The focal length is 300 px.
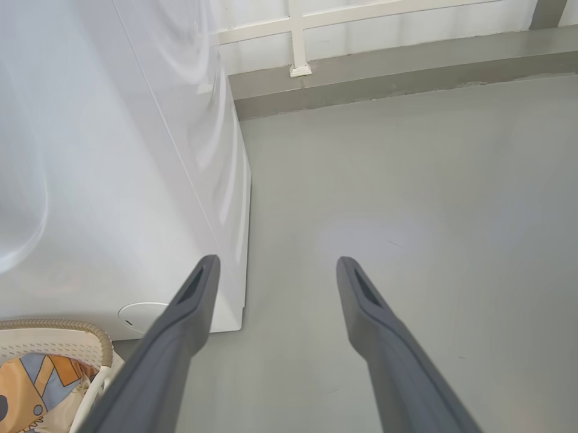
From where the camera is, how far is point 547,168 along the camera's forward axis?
59.3 centimetres

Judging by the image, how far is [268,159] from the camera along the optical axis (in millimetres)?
742

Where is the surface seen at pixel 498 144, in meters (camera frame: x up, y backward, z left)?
(0.158, -0.663, -0.459)

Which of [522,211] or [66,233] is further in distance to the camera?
[522,211]

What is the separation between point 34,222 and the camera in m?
0.261

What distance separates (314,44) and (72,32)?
0.880 meters

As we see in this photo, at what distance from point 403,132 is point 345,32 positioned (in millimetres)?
385

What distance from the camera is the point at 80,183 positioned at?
0.720ft

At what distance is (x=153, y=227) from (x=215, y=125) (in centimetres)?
20.4

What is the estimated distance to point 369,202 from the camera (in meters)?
0.593

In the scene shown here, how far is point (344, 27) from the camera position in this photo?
0.870 m

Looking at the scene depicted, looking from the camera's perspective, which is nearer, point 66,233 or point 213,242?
point 66,233

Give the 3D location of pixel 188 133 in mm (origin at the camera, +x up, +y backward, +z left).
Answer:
(84, -289, 101)

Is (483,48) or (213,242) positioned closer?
(213,242)

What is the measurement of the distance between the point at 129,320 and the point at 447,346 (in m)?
0.420

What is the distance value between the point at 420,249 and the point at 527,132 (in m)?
0.439

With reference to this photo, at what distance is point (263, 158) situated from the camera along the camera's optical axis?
748 mm

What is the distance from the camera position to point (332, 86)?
0.835 meters

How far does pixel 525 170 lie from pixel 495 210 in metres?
0.142

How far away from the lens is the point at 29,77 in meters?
0.163

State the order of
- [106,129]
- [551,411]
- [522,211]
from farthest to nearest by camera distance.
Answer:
1. [522,211]
2. [551,411]
3. [106,129]

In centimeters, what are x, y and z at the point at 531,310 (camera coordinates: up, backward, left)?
(-12.8, -40.8, -32.9)

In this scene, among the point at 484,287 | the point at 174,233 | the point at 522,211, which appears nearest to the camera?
the point at 174,233
